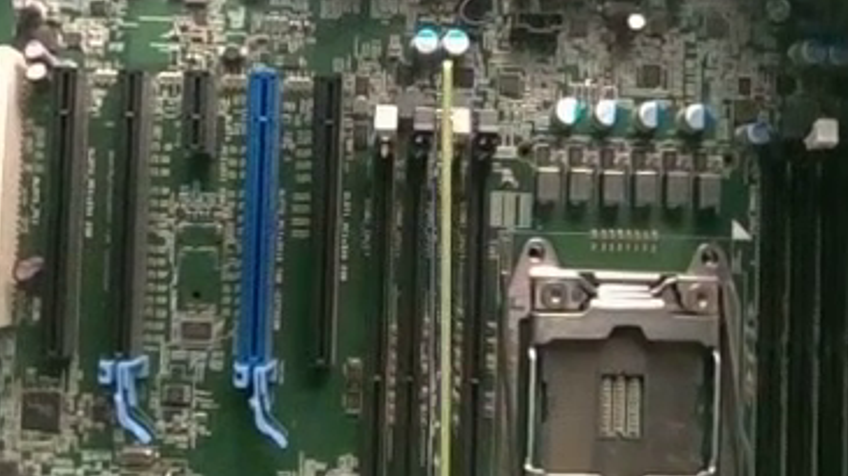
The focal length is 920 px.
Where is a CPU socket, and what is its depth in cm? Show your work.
Location: (619, 386)
Edge pixels: (498, 402), (737, 405)
Size in pixels = sqrt((737 - 498)^2 + (405 - 402)^2) = 239 px
Actual size ≈ 7.8 cm
Depth = focal length * actual size / size in pixels = 920 * 7.8 / 239 = 30.0 cm
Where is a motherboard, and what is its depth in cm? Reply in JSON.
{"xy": [293, 249], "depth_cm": 29.4}
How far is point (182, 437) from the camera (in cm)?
29.0
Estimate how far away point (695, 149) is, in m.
0.30
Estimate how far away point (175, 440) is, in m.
0.29
